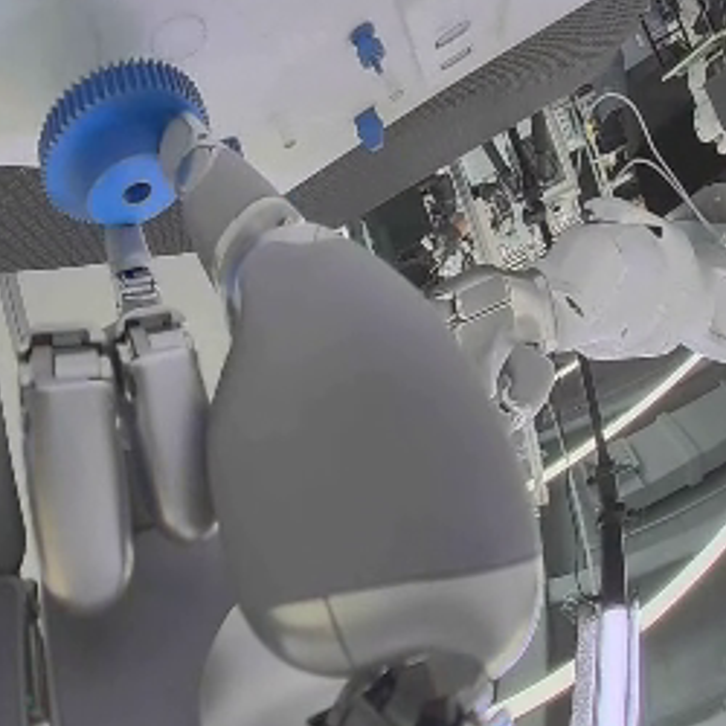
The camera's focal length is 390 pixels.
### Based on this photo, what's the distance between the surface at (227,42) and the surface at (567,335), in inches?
About 11.3 in.

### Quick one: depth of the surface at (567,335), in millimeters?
About 299 mm.

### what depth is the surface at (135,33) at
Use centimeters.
About 10.2 cm.

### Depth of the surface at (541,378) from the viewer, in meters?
About 0.305 m.

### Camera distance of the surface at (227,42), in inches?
About 5.4 in.

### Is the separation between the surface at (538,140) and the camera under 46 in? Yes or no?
Yes.

